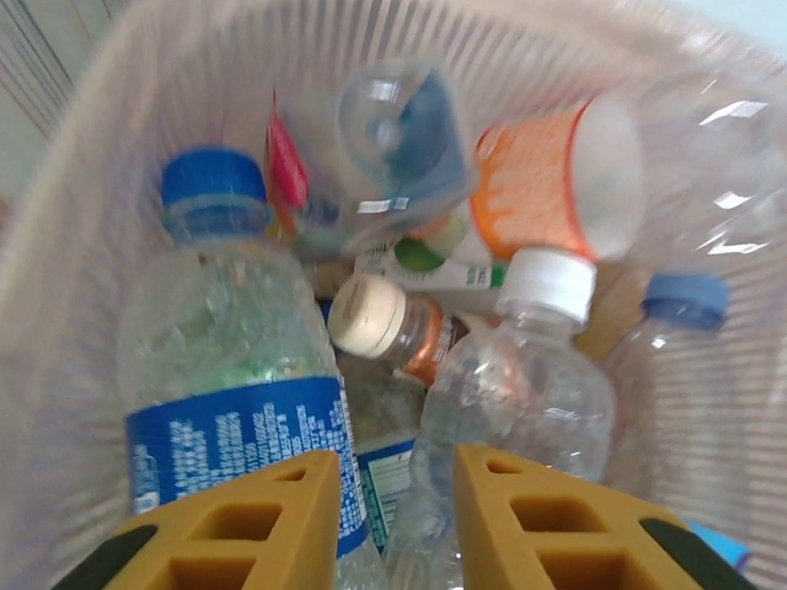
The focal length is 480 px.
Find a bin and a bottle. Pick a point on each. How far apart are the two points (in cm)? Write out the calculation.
Bin: at (185, 73), depth ≈ 12.9 cm
Bottle: at (514, 390), depth ≈ 14.7 cm
Gap in the image plane ≈ 13.0 cm
Depth gap = 14.7 - 12.9 = 1.8 cm
Straight-line distance = √(gap in the image plane² + depth gap²) = √(13.0² + 1.8²) = 13.1 cm
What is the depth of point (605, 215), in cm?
16.4
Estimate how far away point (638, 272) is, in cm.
24.8
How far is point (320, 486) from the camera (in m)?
0.074
